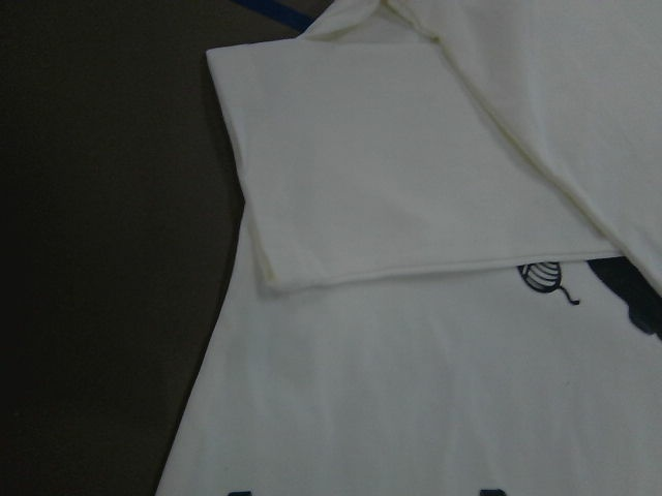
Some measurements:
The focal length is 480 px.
How far from the camera would you say the spot at pixel (634,226) is? [cm] Tell me briefly. Depth: 29.8 cm.
Find the depth of the spot at pixel (138,118). [cm] Tell me briefly. Close to 20.4 cm.
Tell me if the spot at pixel (234,63) is nearer to the camera than 13 cm. no
What distance separates the spot at pixel (401,348) from the camera? [cm] Tell me briefly. Around 23.3 cm.
Quick sanity check: the spot at pixel (317,461) more than 42 cm out from the camera? no
How far does the camera sit from the spot at pixel (603,134)? [cm] Answer in a sentence. It's 29.8 cm away.
The spot at pixel (176,38) is how far from the camera? [cm] Tell me briefly. 21.2 cm.
